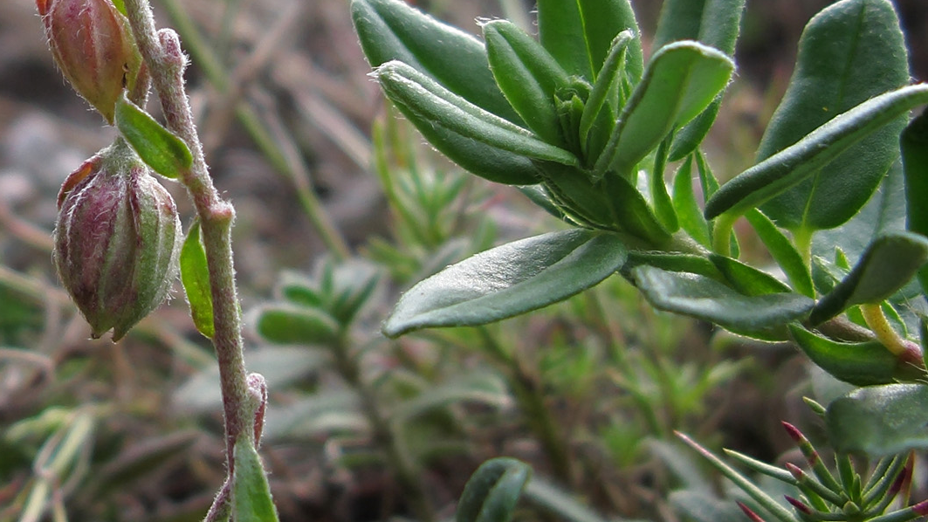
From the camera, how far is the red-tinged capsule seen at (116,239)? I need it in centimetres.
~7.0 centimetres
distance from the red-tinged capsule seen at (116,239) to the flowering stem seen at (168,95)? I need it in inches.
~0.3 inches
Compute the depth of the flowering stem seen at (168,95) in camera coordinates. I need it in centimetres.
~6.6 centimetres
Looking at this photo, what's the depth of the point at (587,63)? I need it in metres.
~0.073 metres
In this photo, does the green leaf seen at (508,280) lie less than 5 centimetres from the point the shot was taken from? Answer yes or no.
no
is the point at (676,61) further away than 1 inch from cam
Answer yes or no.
yes
